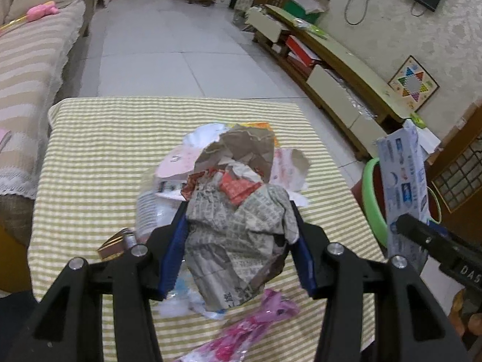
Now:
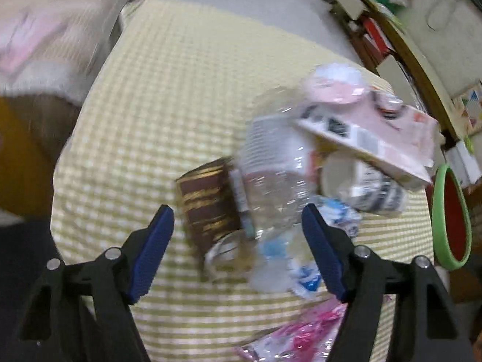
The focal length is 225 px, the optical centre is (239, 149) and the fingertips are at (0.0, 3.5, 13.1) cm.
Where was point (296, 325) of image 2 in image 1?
[218, 341]
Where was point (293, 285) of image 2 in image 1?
[201, 310]
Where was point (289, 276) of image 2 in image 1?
[195, 304]
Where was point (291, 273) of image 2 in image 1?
[195, 302]
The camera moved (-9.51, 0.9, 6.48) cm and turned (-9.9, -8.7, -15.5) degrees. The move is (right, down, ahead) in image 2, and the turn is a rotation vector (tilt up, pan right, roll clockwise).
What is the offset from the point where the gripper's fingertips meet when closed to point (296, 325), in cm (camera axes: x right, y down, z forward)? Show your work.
Same point in image 1: (218, 341)
Lens distortion: too large to triangulate
Estimated depth ~ 15.3 cm
Right of the camera ~ 5.2 cm
Down from the camera ~ 15.9 cm
Offset = (right, down, depth) - fingertips = (5.2, 15.9, 15.3) - (0.0, 3.5, 13.1) = (5.2, 12.4, 2.2) cm
Is that point where the fingertips would close? no
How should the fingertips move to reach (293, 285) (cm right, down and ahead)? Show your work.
Same point in image 1: (201, 310)
Lens distortion: too large to triangulate
Estimated depth ~ 14.9 cm
Right of the camera ~ 4.2 cm
Down from the camera ~ 10.5 cm
Offset = (right, down, depth) - fingertips = (4.2, 10.5, 14.9) - (0.0, 3.5, 13.1) = (4.2, 7.0, 1.8) cm
Is that point where the fingertips would close? no
